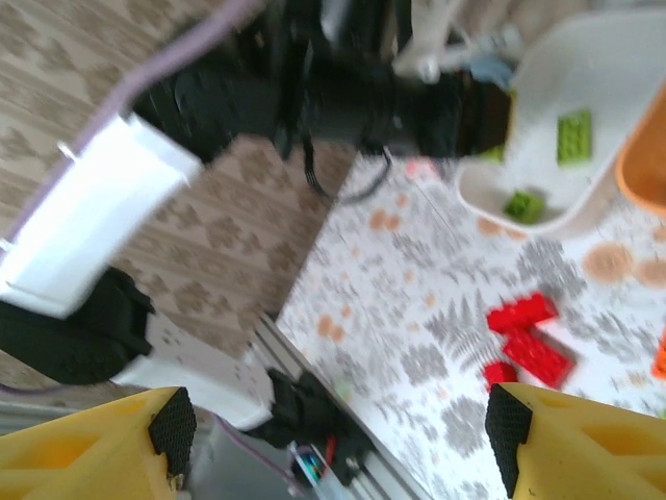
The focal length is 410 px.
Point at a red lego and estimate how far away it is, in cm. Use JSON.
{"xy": [526, 349], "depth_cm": 40.7}
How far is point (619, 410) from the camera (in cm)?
7.4
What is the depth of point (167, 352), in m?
0.394
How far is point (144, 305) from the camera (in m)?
0.394
